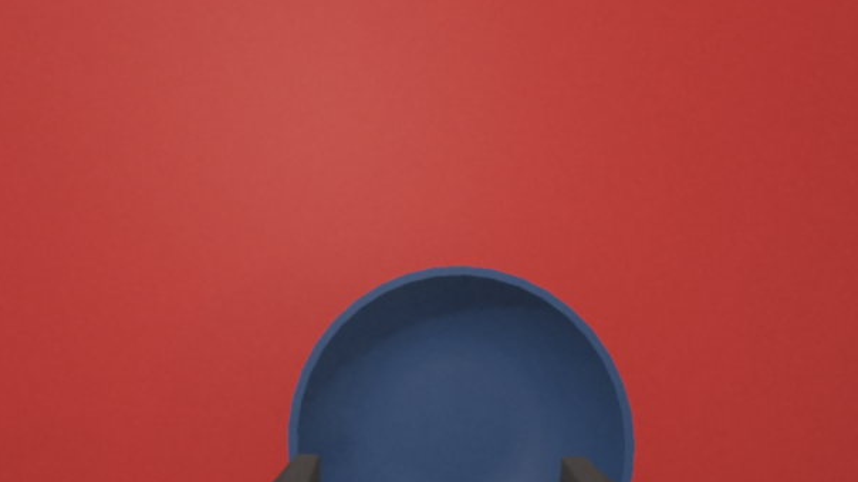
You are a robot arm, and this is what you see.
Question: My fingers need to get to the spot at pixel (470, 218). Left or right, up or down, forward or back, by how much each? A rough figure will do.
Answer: right 2 centimetres, up 7 centimetres, forward 6 centimetres

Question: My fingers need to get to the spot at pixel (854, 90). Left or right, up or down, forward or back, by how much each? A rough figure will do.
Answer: right 17 centimetres, up 12 centimetres, forward 7 centimetres

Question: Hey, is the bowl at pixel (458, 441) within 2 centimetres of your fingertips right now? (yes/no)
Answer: no

